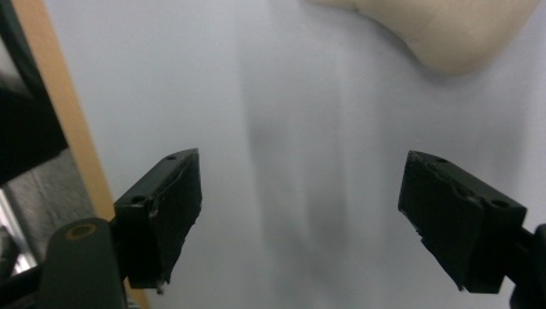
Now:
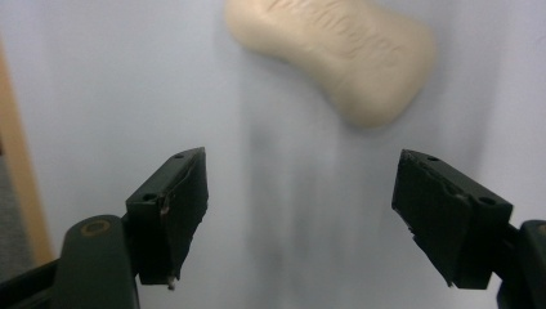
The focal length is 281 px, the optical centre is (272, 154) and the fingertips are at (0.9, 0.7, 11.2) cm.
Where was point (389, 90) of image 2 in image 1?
[496, 20]
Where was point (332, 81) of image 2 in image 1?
[421, 20]
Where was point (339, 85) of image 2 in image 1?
[429, 24]
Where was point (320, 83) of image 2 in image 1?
[398, 30]
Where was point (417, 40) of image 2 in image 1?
out of view
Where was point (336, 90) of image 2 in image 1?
[424, 31]
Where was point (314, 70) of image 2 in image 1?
[397, 9]
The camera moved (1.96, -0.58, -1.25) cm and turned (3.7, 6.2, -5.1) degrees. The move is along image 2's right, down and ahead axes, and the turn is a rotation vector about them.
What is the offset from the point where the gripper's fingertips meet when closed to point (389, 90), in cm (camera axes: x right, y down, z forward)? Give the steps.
In image 1: (496, 20)
Lens distortion: small
Corrected for the turn = (496, 20) rotated by (-3.7, -6.2, 5.1) degrees = (454, 68)
Parallax in x = 454 - 389 = 65 px
Pixels from centre = 454 - 272 = 182 px
Depth = (focal length * move right - pixels from centre * move ahead) / parallax = (281 * 1.96 - 182 * (-1.25)) / 65 = (550.76 - (-227.5)) / 65 = 778.26 / 65 = 12.0 cm
Right of the camera = (x - centre x) * depth / focal length = (389 - 272) * 12.0 / 281 = 5.0 cm
Down from the camera = (y - centre y) * depth / focal length = (90 - 154) * 12.0 / 281 = -2.7 cm
Offset = (right, down, depth) - fingertips = (5.0, -2.7, 12.0) - (0.9, 0.7, 11.2) = (4.1, -3.4, 0.8) cm
Between the fingers? no
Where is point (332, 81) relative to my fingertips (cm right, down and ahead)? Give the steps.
In image 1: (421, 20)
Lens distortion: small
Corrected for the turn = (421, 20) rotated by (-3.7, -6.2, 5.1) degrees = (390, 59)
Parallax in x = 390 - 332 = 58 px
Pixels from centre = 390 - 272 = 118 px
Depth = (focal length * move right - pixels from centre * move ahead) / parallax = (281 * 1.96 - 118 * (-1.25)) / 58 = (550.76 - (-147.5)) / 58 = 698.26 / 58 = 12.0 cm
Right of the camera = (x - centre x) * depth / focal length = (332 - 272) * 12.0 / 281 = 2.6 cm
Down from the camera = (y - centre y) * depth / focal length = (81 - 154) * 12.0 / 281 = -3.1 cm
Offset = (right, down, depth) - fingertips = (2.6, -3.1, 12.0) - (0.9, 0.7, 11.2) = (1.7, -3.8, 0.8) cm
Between the fingers? no
